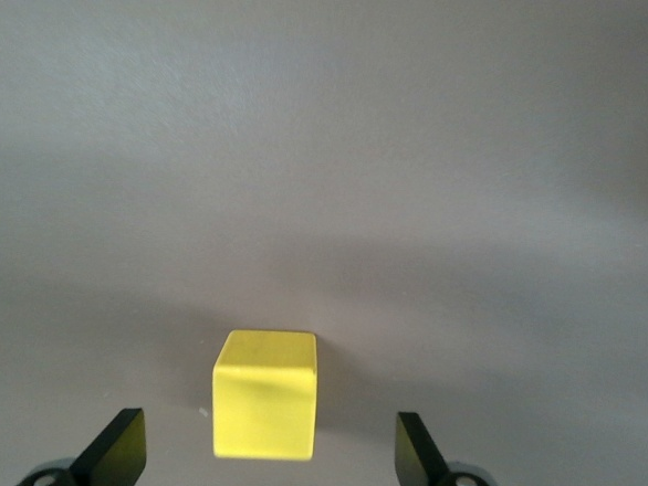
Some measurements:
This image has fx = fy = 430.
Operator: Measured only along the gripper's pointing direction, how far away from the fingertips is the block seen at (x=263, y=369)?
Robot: 4.3 cm.
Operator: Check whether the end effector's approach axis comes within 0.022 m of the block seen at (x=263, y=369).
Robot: Yes.
